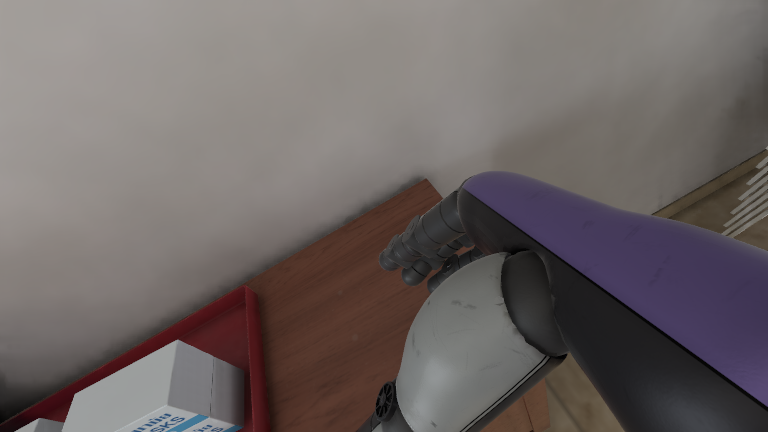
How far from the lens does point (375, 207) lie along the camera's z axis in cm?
79.2

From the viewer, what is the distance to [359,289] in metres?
0.660

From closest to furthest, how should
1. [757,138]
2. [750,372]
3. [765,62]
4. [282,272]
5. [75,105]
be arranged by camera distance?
[750,372]
[75,105]
[282,272]
[765,62]
[757,138]

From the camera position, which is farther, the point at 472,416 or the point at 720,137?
the point at 720,137

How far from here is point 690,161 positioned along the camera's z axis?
119.5 cm

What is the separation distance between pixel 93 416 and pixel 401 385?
1.924 feet

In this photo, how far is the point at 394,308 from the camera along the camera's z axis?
605 millimetres

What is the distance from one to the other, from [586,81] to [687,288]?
0.900 m

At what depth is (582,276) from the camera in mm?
100

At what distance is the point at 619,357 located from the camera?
0.274ft

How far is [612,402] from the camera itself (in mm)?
87

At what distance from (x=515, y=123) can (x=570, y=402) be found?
3.140 feet

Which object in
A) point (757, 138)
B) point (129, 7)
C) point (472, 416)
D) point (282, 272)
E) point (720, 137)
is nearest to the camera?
point (472, 416)

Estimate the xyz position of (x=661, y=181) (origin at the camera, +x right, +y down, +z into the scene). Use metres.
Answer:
(0.995, -0.124, 1.210)

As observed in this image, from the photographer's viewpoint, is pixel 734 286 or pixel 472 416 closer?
pixel 734 286

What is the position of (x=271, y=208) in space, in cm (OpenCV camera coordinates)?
(-23.9, -1.6, 71.6)

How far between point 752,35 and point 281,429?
146.5 cm

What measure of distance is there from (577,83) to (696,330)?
890 mm

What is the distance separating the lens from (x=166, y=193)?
2.030 feet

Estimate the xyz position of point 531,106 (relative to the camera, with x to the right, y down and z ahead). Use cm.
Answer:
(34.6, -25.7, 79.1)

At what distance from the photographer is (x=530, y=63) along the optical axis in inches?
28.29

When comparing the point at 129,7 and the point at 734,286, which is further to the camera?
the point at 129,7
